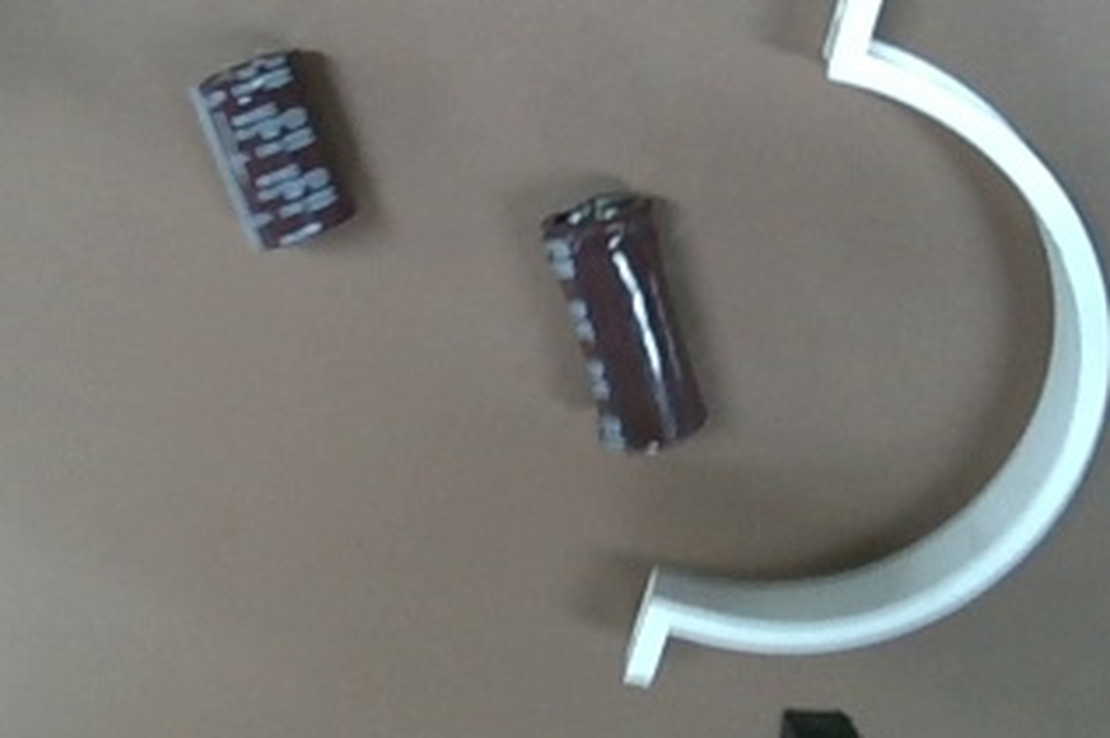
> If this image were mirrored left-to-right, would the white curved bracket then be to the left or right of the electrolytic capacitor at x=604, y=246?
left
> If the camera swivels sideways, in which direction, right or left, does the white curved bracket get centred before it is lost?
right
